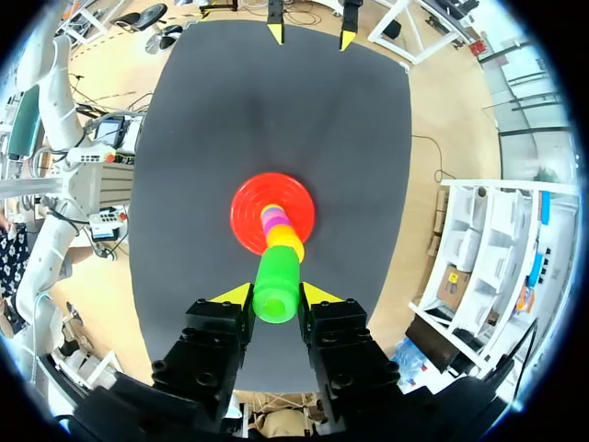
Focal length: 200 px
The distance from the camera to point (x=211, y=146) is 376 millimetres.
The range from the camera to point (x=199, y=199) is 388 millimetres.
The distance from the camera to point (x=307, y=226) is 391 millimetres.
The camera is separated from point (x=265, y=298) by 93 millimetres.
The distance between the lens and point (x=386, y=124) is 395 millimetres.
